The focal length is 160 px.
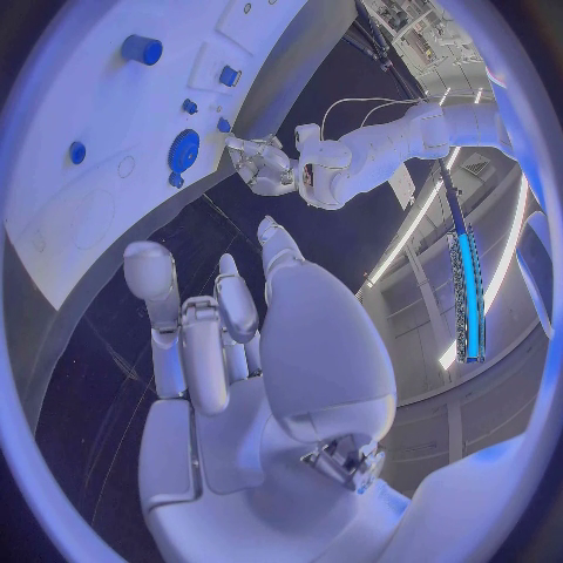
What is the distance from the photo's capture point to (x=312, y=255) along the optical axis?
1054mm

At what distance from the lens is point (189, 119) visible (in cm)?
16.1

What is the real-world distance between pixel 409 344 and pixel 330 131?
2.850 meters

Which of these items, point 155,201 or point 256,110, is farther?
point 256,110

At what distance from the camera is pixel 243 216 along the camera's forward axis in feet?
3.177

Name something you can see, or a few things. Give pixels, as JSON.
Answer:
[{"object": "board", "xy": [83, 72]}]

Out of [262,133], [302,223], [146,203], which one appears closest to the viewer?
[146,203]

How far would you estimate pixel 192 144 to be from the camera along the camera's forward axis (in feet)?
0.615

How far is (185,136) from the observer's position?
0.170 metres

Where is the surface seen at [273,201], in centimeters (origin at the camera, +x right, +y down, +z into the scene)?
(-1.5, -40.1, 94.1)

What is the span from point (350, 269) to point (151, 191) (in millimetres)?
1158

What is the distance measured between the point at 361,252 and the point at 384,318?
72.00 inches

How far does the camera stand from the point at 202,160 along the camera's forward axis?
268 millimetres

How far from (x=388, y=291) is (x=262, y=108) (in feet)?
9.451

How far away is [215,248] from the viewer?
0.853 meters

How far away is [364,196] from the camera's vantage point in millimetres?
916

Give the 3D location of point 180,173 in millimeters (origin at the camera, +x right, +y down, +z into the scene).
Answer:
(-155, -140, 205)

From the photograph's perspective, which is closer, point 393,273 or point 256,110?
point 256,110
